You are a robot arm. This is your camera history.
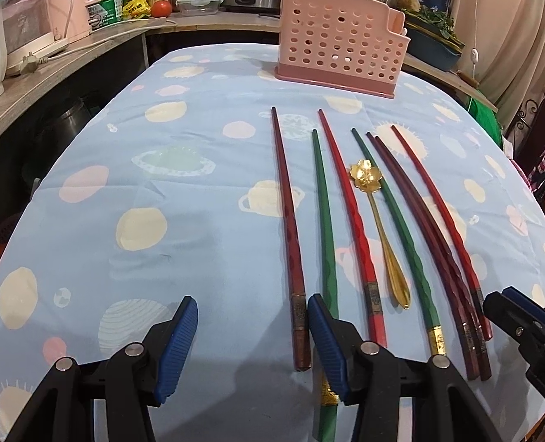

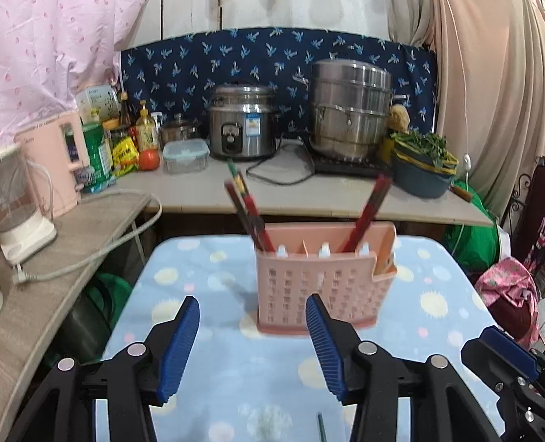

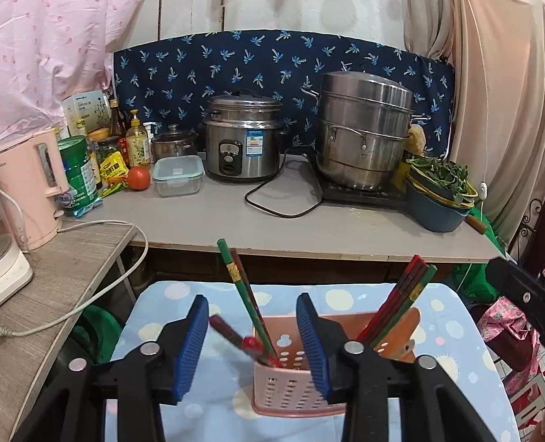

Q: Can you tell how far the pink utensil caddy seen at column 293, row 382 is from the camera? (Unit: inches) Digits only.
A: 7.9
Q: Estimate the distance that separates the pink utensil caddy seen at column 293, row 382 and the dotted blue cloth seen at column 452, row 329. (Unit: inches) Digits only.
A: 15.0
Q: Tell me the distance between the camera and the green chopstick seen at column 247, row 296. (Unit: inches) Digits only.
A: 8.5
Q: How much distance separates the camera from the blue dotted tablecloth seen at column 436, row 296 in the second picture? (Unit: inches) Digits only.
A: 15.4
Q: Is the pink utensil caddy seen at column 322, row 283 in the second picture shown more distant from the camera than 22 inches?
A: no
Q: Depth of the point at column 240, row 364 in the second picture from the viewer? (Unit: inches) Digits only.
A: 11.5
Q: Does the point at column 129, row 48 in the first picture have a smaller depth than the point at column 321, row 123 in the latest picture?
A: yes
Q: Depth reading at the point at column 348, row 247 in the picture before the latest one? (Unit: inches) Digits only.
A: 12.6
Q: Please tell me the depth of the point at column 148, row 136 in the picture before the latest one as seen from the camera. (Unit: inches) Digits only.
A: 34.0
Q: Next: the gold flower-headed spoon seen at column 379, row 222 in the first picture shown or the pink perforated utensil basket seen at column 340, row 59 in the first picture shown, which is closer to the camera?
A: gold flower-headed spoon
